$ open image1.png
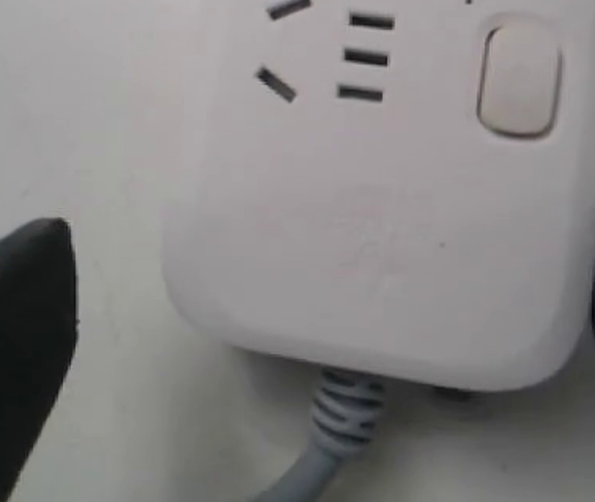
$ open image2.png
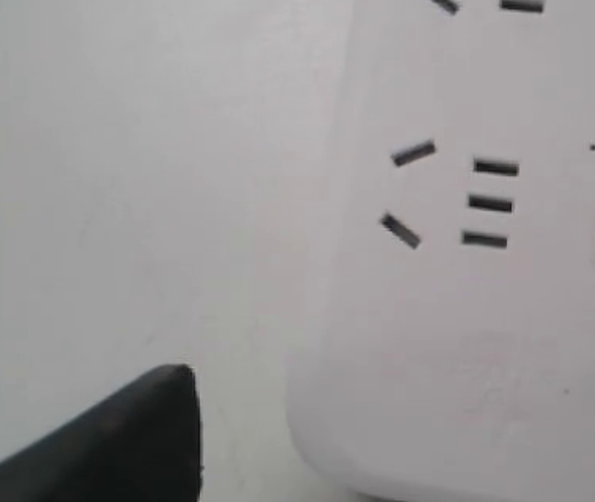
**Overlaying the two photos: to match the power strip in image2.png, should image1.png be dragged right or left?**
right

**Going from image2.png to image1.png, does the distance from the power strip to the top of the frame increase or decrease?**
decrease

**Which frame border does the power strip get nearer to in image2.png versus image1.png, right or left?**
right

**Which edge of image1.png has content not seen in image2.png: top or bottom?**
bottom

